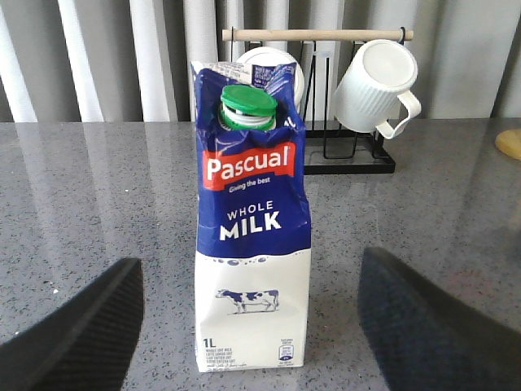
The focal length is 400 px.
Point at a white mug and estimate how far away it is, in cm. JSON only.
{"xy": [380, 75], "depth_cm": 47.0}
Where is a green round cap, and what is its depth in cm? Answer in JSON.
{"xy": [248, 99], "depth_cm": 20.7}
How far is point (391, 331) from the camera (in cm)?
9.1
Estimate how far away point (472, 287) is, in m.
0.361
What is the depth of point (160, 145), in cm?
62.1
